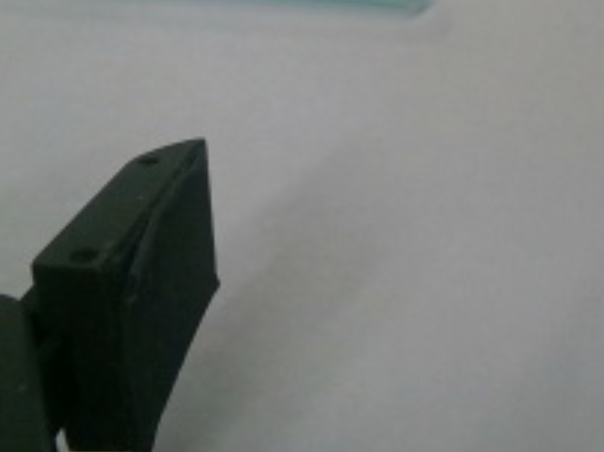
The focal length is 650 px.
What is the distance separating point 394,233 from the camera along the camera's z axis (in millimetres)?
166

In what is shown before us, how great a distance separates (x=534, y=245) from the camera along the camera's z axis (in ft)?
0.585

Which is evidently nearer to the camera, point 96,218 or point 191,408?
point 96,218

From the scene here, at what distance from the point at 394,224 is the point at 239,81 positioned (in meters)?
0.056

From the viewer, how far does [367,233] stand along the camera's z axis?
16.4cm

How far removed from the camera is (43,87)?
156mm

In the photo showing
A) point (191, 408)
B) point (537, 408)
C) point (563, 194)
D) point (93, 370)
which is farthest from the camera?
point (563, 194)

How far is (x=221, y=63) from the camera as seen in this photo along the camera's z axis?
174 millimetres

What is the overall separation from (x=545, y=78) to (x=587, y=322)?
86 millimetres

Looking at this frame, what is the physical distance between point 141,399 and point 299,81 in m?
0.122

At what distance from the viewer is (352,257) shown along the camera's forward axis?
16.0 cm

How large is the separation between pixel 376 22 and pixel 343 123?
0.141 ft

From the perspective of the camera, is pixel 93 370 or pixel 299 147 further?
pixel 299 147

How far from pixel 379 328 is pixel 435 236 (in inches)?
1.25

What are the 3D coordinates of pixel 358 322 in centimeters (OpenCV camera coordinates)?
(1.4, 2.2, 15.3)

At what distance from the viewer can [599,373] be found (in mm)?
166

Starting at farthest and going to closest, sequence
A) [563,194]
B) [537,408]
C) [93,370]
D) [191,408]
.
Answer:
1. [563,194]
2. [537,408]
3. [191,408]
4. [93,370]

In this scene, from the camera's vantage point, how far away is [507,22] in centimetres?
21.7

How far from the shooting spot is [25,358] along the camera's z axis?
6.2 cm

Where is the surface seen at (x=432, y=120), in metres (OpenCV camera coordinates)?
(0.039, -0.031, 0.187)

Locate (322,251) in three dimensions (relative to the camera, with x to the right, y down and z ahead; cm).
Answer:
(0.6, 0.6, 15.8)

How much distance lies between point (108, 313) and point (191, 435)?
0.235ft

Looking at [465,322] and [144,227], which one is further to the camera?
[465,322]
